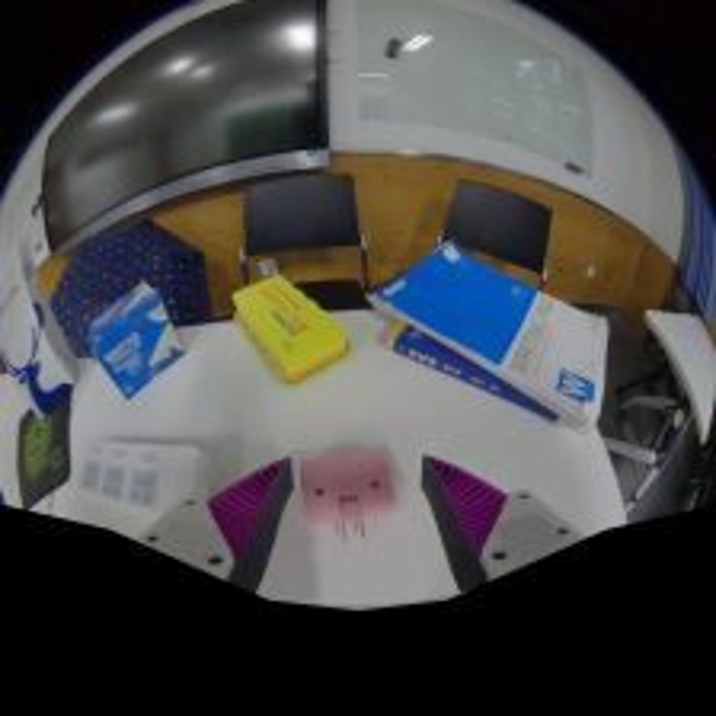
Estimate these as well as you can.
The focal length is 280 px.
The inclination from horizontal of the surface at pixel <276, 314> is 1°.
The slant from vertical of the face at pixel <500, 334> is 88°.
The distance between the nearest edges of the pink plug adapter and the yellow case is 0.100 m.
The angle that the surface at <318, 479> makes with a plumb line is 87°.
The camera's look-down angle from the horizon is 45°.
